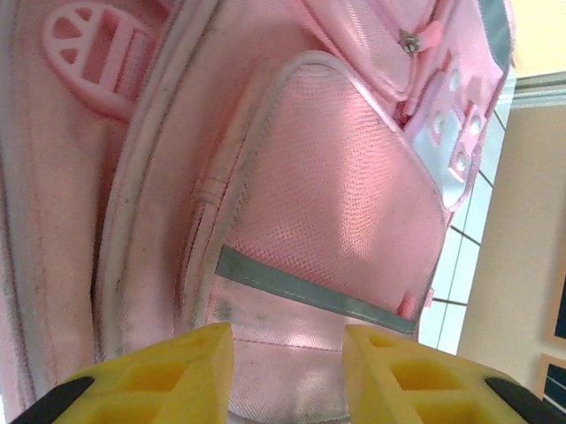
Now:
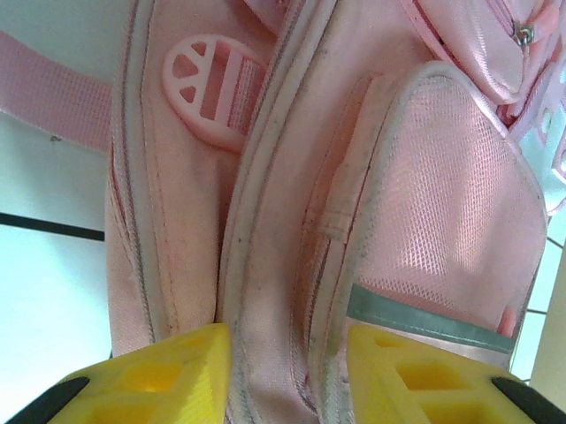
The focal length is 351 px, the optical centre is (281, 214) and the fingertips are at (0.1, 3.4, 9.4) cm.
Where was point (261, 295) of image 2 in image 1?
[145, 257]
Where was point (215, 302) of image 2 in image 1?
[92, 259]
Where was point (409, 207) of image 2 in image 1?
[287, 181]
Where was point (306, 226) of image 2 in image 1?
[193, 195]
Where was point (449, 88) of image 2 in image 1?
[331, 77]
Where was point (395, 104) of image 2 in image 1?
[271, 84]
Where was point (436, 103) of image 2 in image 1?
[317, 89]
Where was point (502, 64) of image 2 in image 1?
[387, 65]
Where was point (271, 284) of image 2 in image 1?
[155, 247]
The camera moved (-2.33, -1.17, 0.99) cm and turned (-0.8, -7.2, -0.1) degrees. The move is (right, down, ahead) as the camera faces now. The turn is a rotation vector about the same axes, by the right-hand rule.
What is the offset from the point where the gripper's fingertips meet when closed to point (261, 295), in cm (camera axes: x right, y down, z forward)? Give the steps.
Match in image 1: (145, 257)
Lens distortion: small
Without the rotation = (145, 257) rotated by (0.8, 7.2, 0.1) degrees = (194, 250)
Parallax in x = 194 − 261 = -67 px
Pixels from centre = 194 − 281 = -87 px
Depth = (focal length × move right − pixels from centre × move ahead) / parallax = (351 × (-2.33) − (-87) × 0.99) / (-67) = (-817.83 − (-86.13)) / (-67) = -731.7 / (-67) = 10.9 cm
Right of the camera = (x − centre x) × depth / focal length = (261 − 281) × 10.9 / 351 = -0.6 cm
Down from the camera = (y − centre y) × depth / focal length = (295 − 214) × 10.9 / 351 = 2.5 cm
From the fingertips = (right, down, depth) − fingertips = (-0.6, 2.5, 10.9) − (0.1, 3.4, 9.4) = (-0.7, -0.9, 1.5) cm
Between the fingers? no
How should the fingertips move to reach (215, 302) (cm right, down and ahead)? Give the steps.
Match in image 1: (92, 259)
Lens distortion: small
Without the rotation = (92, 259) rotated by (0.8, 7.2, 0.1) degrees = (146, 251)
Parallax in x = 146 − 215 = -69 px
Pixels from centre = 146 − 281 = -135 px
Depth = (focal length × move right − pixels from centre × move ahead) / parallax = (351 × (-2.33) − (-135) × 0.99) / (-69) = (-817.83 − (-133.65)) / (-69) = -684.18 / (-69) = 9.9 cm
Right of the camera = (x − centre x) × depth / focal length = (215 − 281) × 9.9 / 351 = -1.9 cm
Down from the camera = (y − centre y) × depth / focal length = (302 − 214) × 9.9 / 351 = 2.5 cm
From the fingertips = (right, down, depth) − fingertips = (-1.9, 2.5, 9.9) − (0.1, 3.4, 9.4) = (-2.0, -0.9, 0.5) cm
Between the fingers? maybe
